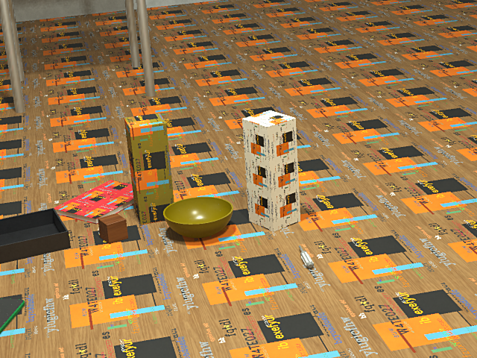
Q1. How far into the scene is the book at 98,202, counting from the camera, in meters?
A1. 1.94 metres.

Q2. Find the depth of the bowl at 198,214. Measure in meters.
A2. 1.84 metres.

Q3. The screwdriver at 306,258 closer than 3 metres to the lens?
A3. Yep.

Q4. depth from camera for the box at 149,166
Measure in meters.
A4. 1.81 metres.

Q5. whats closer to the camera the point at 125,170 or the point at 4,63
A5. The point at 125,170.

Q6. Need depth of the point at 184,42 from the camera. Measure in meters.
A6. 3.38 metres.

